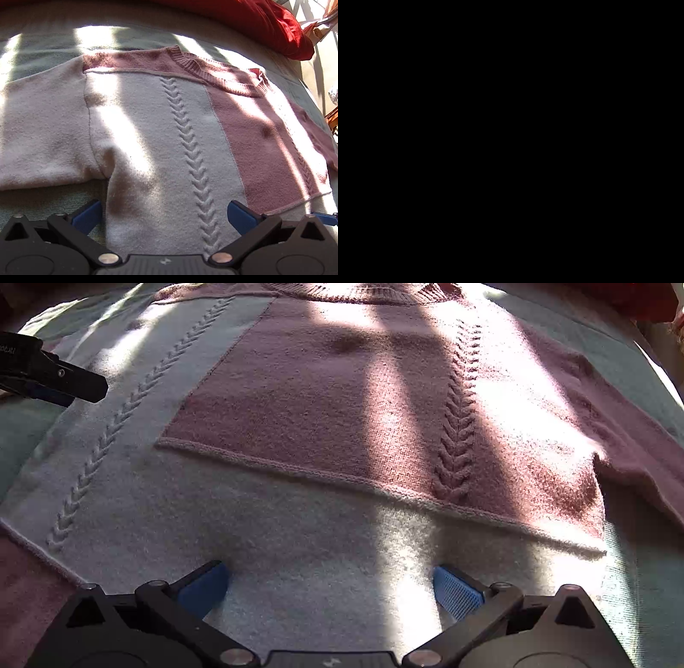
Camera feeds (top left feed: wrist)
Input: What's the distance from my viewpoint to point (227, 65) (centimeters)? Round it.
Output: approx. 35 cm
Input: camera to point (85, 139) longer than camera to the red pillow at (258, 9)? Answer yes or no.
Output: no
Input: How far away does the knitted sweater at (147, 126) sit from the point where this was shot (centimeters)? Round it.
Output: approx. 20 cm
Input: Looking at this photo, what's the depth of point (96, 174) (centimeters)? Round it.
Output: approx. 15 cm
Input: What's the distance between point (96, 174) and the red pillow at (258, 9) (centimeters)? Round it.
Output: approx. 67 cm
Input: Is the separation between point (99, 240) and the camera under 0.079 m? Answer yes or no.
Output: no
